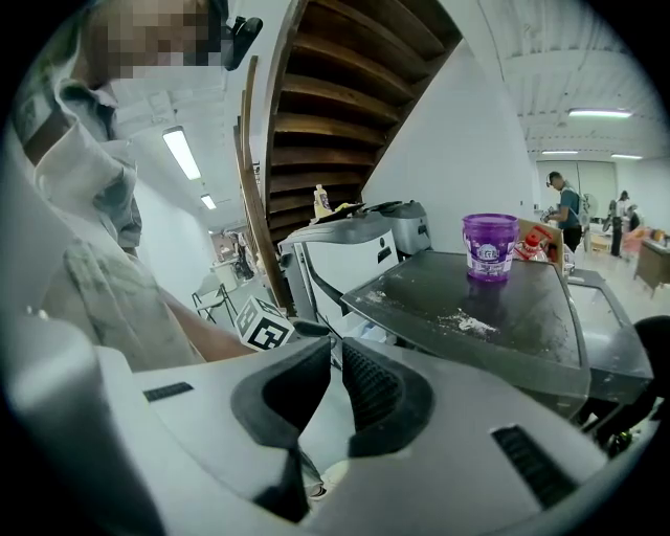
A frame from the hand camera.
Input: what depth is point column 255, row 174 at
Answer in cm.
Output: Depth: 152.7 cm.
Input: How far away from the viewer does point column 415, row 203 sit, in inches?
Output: About 49.5 in from the camera.
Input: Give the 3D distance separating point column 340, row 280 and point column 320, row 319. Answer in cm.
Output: approx 35.0 cm
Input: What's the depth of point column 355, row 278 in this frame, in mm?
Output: The camera is 740 mm from point column 355, row 278.
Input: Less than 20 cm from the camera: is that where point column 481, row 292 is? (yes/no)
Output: No.
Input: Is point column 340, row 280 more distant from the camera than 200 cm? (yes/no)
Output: No.
